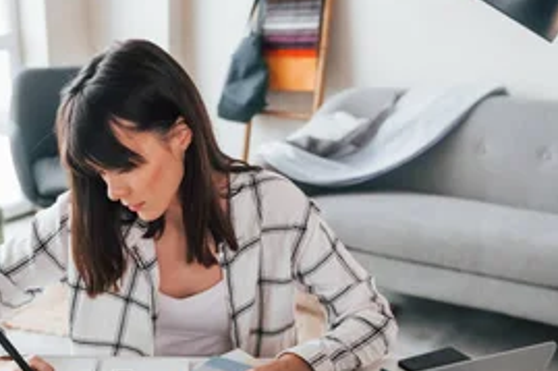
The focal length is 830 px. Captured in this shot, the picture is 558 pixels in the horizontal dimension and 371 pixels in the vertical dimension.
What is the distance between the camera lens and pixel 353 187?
3.14 m

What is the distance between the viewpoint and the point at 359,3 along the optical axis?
3.65 m

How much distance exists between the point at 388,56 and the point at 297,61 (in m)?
0.40

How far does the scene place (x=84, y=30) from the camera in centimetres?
424

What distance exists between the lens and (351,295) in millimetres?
1279

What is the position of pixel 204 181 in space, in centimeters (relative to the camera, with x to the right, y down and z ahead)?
(-11, -1, 127)

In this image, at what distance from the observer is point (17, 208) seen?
13.3 ft

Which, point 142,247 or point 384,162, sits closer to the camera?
point 142,247

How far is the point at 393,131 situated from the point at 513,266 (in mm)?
806

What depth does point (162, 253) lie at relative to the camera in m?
1.30

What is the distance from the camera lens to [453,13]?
3.44 meters

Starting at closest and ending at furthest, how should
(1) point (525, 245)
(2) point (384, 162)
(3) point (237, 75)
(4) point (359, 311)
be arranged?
(4) point (359, 311)
(1) point (525, 245)
(2) point (384, 162)
(3) point (237, 75)

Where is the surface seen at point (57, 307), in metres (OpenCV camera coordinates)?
(-0.79, 0.43, 2.86)

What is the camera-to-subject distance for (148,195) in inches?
46.9

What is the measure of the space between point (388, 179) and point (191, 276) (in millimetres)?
1990

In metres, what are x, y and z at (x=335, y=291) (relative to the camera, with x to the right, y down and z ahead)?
(0.09, 0.17, 1.30)

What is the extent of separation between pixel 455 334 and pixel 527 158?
0.69m

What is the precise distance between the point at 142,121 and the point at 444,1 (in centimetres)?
253

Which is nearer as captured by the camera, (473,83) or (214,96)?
(473,83)

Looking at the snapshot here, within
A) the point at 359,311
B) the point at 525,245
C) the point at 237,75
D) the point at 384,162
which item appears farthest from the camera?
the point at 237,75

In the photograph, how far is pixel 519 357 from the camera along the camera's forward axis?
818 mm

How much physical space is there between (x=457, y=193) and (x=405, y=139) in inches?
11.0
